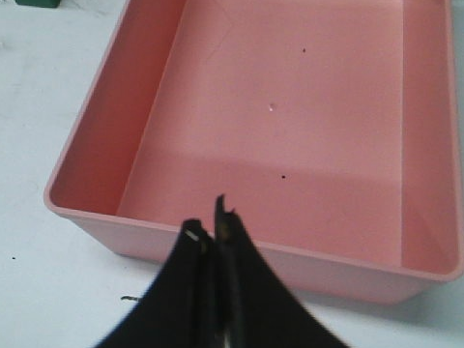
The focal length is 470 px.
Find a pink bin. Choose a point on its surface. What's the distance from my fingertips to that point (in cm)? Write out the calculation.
Where the fingertips would meet: at (216, 254), depth ≈ 11.7 cm
Pink bin: at (276, 72), depth ≈ 44.9 cm
Ahead = object depth - fingertip depth = 44.9 - 11.7 = 33.2 cm
Right of the fingertips ≈ 6.6 cm
Down from the fingertips ≈ -8.0 cm
Total distance = √(ahead² + right² + down²) = √(33.2² + 6.6² + (-8.0)²) = 34.8 cm
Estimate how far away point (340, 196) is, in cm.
38.0
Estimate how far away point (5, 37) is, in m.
0.52
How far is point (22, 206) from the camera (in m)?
0.41
